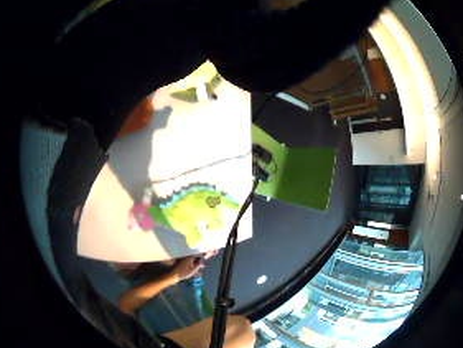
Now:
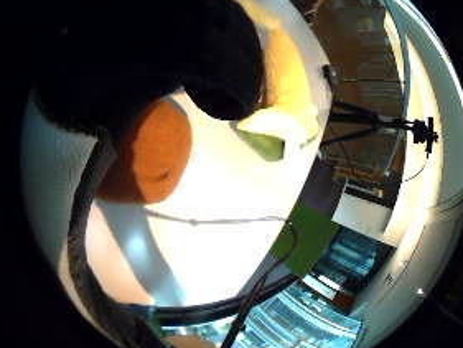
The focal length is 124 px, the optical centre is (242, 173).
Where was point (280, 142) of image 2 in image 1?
[192, 91]
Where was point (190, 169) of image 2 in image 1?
[154, 124]
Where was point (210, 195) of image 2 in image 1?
[168, 134]
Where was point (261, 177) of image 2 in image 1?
[198, 116]
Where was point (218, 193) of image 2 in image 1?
[173, 132]
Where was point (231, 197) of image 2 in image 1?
[182, 132]
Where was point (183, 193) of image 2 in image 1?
[154, 136]
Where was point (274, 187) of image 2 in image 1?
[214, 120]
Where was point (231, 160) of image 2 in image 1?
[173, 113]
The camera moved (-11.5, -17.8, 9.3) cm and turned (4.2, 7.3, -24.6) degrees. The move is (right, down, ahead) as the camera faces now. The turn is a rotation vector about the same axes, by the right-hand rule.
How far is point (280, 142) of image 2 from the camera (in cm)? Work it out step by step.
Same point in image 1: (192, 91)
Lens distortion: too large to triangulate
Estimated depth ~ 16.3 cm
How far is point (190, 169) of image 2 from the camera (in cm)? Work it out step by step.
Same point in image 1: (154, 124)
Lens distortion: too large to triangulate
Estimated depth ~ 13.5 cm
